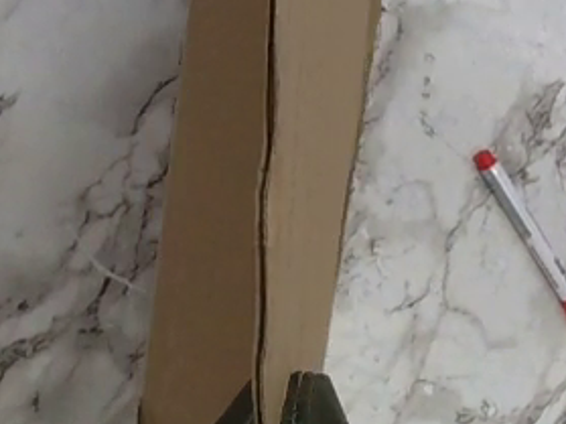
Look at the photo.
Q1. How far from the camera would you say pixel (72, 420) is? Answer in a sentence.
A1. In camera coordinates, pixel (72, 420) has a depth of 30 centimetres.

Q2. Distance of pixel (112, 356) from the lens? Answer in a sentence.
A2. In camera coordinates, pixel (112, 356) has a depth of 31 centimetres.

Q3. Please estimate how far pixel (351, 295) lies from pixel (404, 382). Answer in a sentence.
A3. The estimated distance from pixel (404, 382) to pixel (351, 295) is 5 centimetres.

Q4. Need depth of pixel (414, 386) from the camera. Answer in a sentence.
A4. Along the camera's viewing axis, pixel (414, 386) is 39 centimetres out.

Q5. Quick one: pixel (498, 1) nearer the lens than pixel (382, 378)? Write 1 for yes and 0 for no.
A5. 0

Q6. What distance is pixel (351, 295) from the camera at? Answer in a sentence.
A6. The photo places pixel (351, 295) at a depth of 37 centimetres.

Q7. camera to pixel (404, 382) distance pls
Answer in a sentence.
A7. The depth of pixel (404, 382) is 38 centimetres.

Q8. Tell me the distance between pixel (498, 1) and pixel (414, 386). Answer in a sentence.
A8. Pixel (498, 1) and pixel (414, 386) are 21 centimetres apart.

